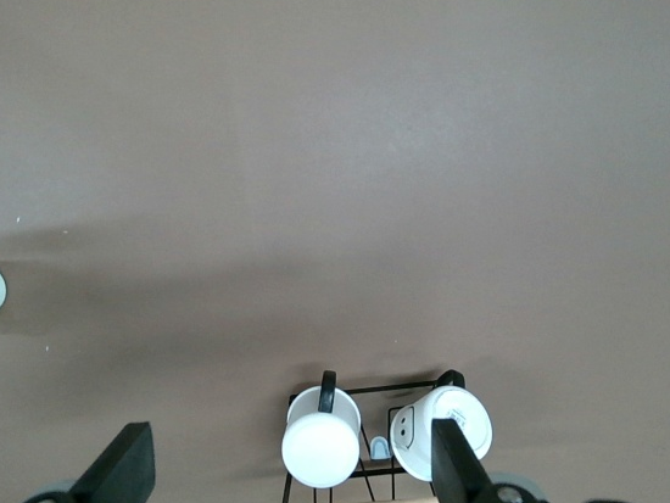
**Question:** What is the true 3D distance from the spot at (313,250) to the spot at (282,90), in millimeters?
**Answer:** Around 211 mm, point to point.

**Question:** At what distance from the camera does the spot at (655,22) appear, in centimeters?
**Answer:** It's 59.7 cm away.

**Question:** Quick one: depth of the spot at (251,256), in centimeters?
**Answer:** 63.4 cm from the camera.

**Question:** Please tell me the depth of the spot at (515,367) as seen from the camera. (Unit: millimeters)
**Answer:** I'd say 653 mm.

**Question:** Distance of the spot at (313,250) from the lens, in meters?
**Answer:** The camera is 0.633 m from the spot at (313,250).

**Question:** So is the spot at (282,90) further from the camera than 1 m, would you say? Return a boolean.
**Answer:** False

